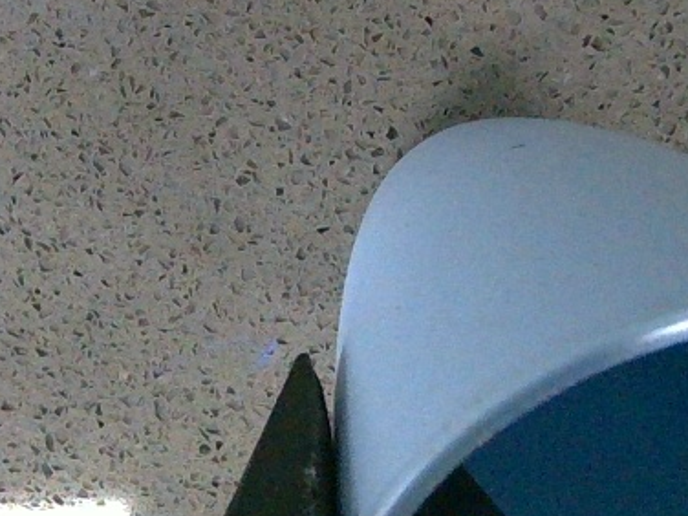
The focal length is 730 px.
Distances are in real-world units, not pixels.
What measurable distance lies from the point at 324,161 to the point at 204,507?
0.095m

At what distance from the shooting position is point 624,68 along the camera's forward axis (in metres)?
0.174

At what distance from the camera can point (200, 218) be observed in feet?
0.580

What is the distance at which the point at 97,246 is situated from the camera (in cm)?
17.7

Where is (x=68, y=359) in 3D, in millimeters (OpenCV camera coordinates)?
(-71, 26, 181)

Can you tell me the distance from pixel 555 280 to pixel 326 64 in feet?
0.368

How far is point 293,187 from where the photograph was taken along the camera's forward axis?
17.6cm

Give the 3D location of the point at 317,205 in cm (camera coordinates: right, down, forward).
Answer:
(-0.7, -1.3, 17.7)

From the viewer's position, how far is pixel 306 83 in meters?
0.172

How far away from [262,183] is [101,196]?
40 mm

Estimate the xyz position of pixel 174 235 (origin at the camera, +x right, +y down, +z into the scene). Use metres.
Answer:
(-0.042, -0.006, 0.177)

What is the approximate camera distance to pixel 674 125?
0.177 m

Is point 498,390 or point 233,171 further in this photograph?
point 233,171

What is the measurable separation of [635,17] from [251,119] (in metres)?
0.091

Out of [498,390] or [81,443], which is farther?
[81,443]

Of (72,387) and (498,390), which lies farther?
(72,387)

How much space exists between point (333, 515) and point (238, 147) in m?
0.116

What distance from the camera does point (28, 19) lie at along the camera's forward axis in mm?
168

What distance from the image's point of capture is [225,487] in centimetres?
18.9

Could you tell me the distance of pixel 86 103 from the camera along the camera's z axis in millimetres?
171
